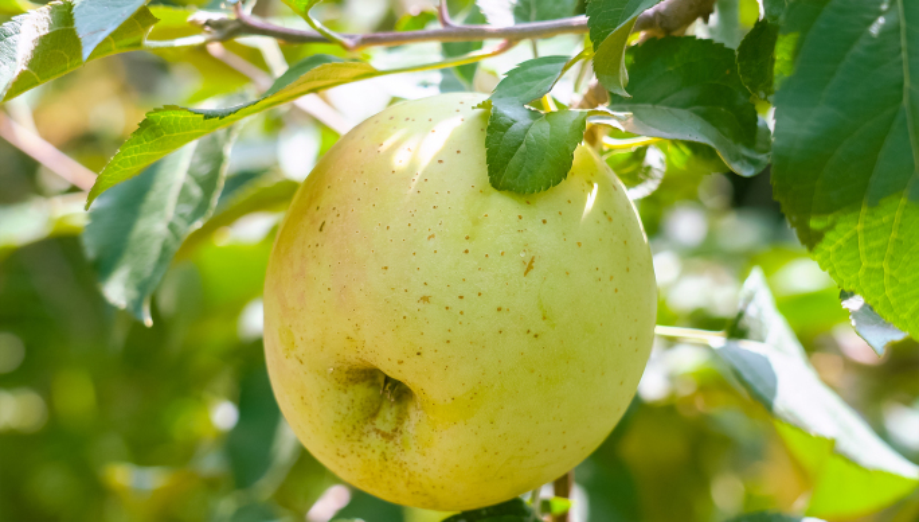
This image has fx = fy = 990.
Is the tree branch seen at 399,35 farther from the camera than the apple seen at 454,311, or is it the other way around?
1. the tree branch
2. the apple
Answer: 1
distance from camera to the leaf seen at 207,121?
1. 7.7 inches
2. 10.9 inches
Answer: 1
Need depth of the surface at 340,346 from the camera.
1. 1.8 inches
2. 7.3 inches
3. 2.9 inches
4. 4.6 inches
Answer: 2
